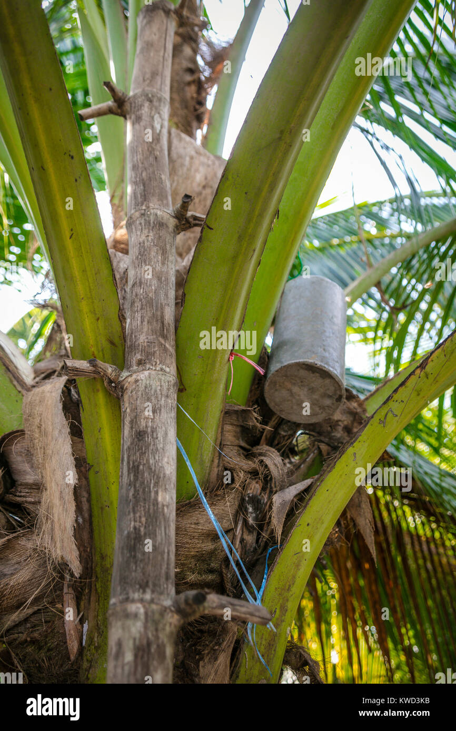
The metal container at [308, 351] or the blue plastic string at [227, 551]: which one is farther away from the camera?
The metal container.
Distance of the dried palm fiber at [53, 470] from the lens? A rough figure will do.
106 centimeters.
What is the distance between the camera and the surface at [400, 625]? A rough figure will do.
139 centimeters.
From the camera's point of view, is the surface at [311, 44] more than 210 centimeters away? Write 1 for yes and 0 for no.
0
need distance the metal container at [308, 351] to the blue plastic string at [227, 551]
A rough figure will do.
34 centimeters.
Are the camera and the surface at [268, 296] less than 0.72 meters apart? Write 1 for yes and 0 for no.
0
